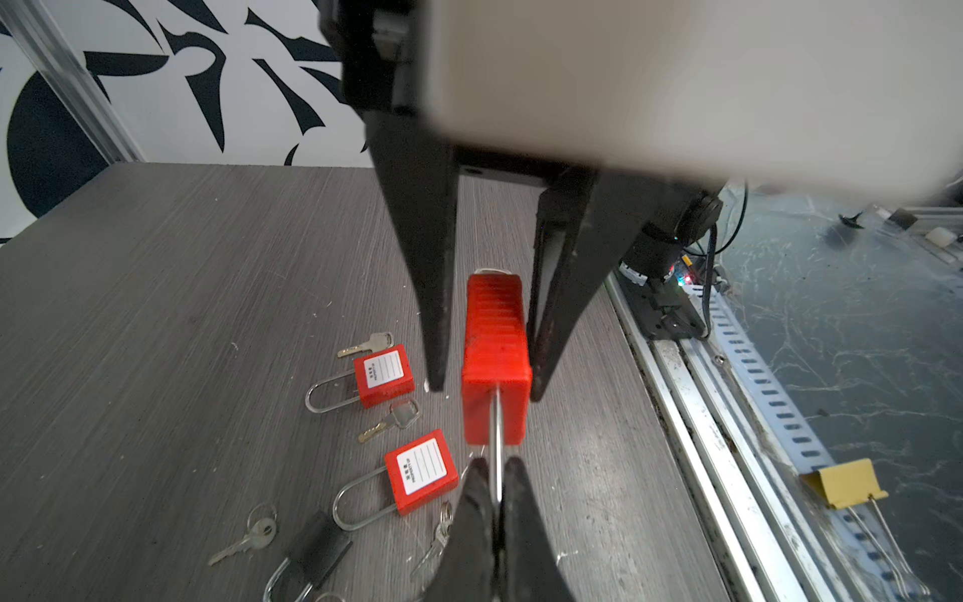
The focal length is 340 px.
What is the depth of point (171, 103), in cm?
52.9
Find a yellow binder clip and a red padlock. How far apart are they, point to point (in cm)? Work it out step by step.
Yellow binder clip: at (844, 489), depth ≈ 25.9 cm
Red padlock: at (495, 359), depth ≈ 9.9 cm
Gap in the image plane ≈ 29.7 cm
Depth gap = 25.9 - 9.9 = 16.0 cm
Straight-line distance = √(gap in the image plane² + depth gap²) = √(29.7² + 16.0²) = 33.7 cm
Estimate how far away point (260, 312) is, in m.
0.354
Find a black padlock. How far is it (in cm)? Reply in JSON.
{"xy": [315, 547], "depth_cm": 22.0}
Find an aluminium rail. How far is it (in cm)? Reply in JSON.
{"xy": [677, 417], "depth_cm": 30.9}
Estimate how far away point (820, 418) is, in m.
0.312
